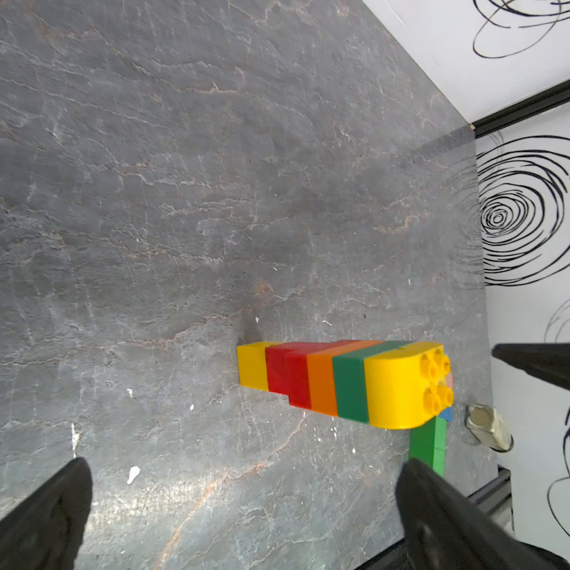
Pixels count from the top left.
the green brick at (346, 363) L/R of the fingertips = Right.
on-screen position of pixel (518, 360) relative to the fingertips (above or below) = Above.
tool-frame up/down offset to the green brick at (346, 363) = 2 cm down.
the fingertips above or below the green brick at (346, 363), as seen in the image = Below.
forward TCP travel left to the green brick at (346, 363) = 7 cm.
